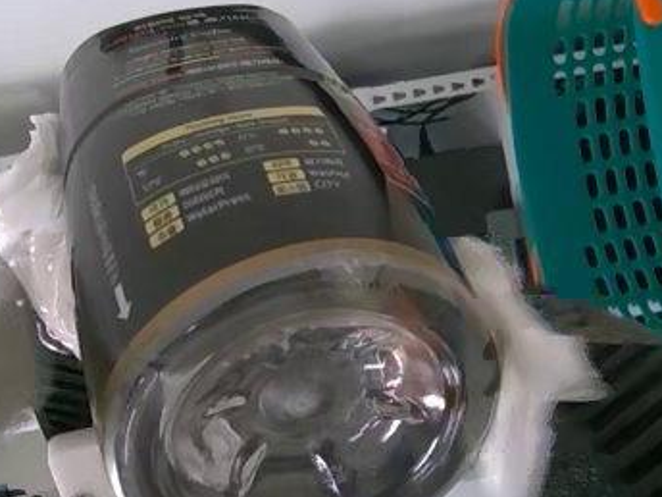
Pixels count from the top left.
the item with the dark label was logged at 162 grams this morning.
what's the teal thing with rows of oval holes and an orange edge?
it looks like a plastic basket.

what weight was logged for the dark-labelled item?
162 grams

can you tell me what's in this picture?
a clear-bottomed plastic bottle with a dark label is held between two pale, soft-looking pieces, with a teal basket off to the right.

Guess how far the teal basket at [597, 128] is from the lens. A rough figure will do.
74 centimeters.

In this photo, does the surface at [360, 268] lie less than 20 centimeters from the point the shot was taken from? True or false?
True.

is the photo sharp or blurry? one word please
blurry

